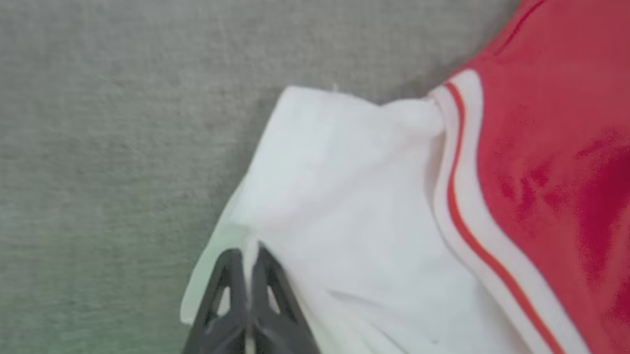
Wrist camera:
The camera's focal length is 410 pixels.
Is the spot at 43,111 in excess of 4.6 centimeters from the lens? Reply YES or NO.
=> YES
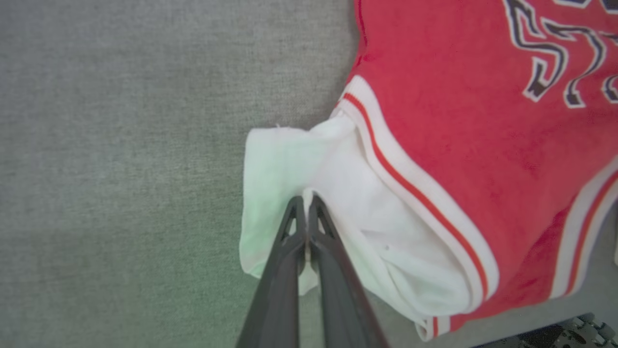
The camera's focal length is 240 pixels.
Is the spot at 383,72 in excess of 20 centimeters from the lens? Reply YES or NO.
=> NO
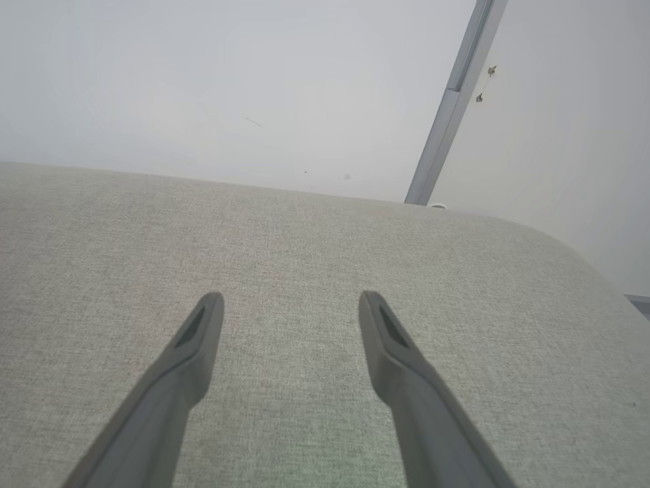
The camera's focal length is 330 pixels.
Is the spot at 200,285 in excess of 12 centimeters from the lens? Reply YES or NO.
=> YES
